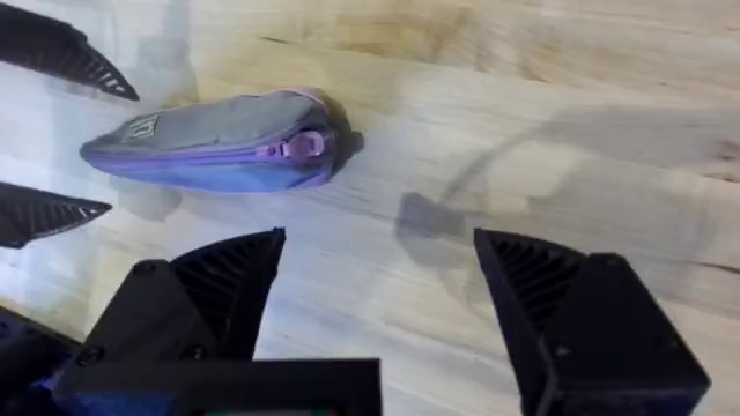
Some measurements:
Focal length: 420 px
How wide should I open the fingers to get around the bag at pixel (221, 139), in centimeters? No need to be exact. Roughly 7cm.
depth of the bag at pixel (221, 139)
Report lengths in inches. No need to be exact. That's 12in.
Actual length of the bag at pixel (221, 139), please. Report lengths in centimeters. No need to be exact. Approximately 22cm.
